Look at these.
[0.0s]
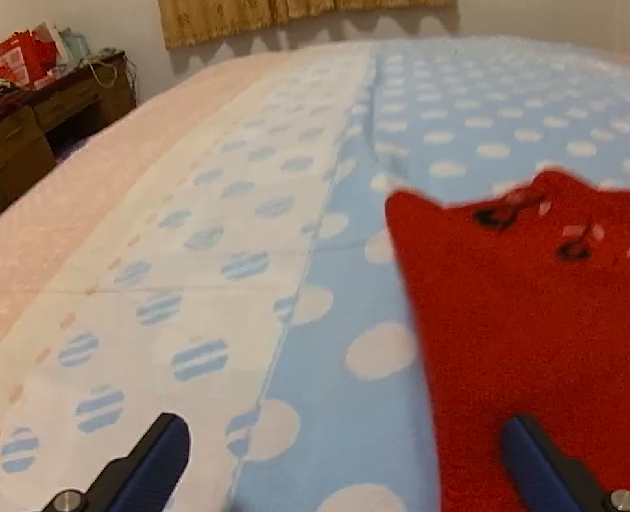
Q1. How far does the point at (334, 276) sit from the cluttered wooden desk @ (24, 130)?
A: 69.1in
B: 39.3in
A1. A

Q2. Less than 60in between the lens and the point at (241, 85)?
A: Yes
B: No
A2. A

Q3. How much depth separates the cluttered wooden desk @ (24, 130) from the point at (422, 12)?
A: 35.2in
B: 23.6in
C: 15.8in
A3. C

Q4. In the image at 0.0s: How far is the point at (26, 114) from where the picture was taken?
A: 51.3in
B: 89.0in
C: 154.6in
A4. A

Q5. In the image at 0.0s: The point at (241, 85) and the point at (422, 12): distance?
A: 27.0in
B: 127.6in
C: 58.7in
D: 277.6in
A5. C

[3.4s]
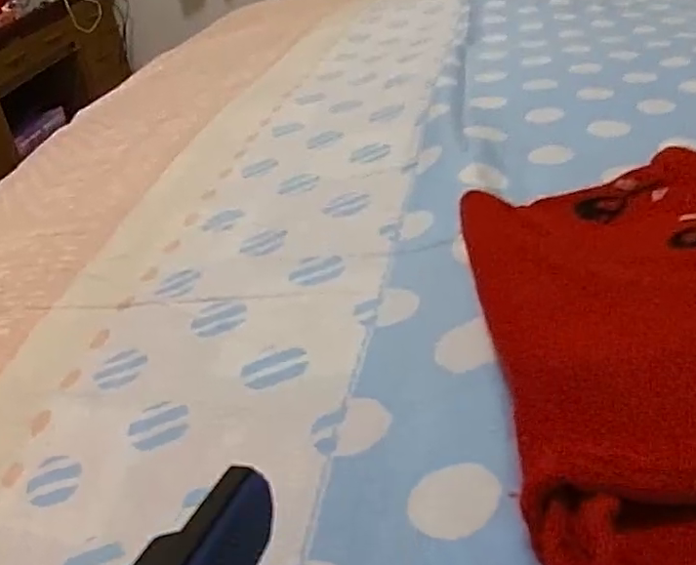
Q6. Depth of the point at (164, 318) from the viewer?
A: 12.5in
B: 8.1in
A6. A

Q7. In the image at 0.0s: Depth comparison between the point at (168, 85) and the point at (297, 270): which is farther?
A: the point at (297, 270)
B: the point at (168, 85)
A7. B

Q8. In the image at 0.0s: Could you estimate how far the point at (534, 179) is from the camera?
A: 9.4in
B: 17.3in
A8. A

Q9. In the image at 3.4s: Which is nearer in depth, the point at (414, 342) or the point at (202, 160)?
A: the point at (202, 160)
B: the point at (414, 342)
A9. B

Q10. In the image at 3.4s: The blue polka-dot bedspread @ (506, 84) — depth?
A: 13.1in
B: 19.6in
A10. B

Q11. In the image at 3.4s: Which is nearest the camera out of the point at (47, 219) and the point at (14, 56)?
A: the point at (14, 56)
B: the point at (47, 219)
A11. B

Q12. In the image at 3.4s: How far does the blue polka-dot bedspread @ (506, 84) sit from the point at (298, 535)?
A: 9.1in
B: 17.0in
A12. B

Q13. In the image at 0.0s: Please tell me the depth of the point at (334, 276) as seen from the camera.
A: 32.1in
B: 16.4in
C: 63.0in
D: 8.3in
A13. D

